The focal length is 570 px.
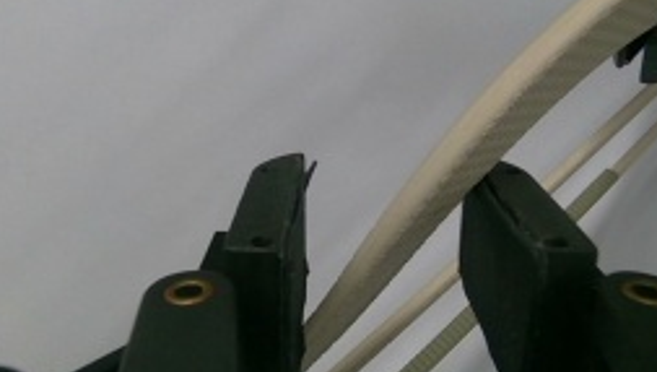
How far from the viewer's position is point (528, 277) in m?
0.078

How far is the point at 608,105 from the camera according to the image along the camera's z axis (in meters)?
0.277

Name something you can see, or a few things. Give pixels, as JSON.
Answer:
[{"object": "hanger", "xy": [544, 92]}]

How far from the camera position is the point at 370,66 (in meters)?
0.296

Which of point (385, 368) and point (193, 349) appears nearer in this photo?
point (193, 349)

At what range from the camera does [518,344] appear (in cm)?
8.1

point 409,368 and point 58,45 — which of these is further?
point 58,45

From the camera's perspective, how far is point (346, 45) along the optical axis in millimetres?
306

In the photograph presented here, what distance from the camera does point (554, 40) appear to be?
10.4cm

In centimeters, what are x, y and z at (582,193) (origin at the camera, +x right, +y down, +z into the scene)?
(11.2, 0.3, 24.7)

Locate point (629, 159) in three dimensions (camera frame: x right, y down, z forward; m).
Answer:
(0.138, -0.012, 0.257)

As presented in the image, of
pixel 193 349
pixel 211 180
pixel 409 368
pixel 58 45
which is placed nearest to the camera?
pixel 193 349

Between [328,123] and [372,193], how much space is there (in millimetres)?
46

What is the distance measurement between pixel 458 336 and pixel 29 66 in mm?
258

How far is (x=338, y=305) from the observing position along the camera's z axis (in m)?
0.099

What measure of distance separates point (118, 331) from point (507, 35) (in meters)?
0.244

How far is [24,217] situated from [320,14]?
0.613 ft

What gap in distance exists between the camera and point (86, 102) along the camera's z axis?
0.936ft
